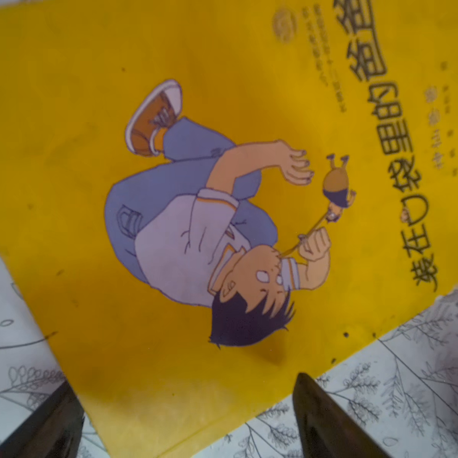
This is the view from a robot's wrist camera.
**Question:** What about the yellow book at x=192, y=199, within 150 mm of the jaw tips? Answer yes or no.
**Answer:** yes

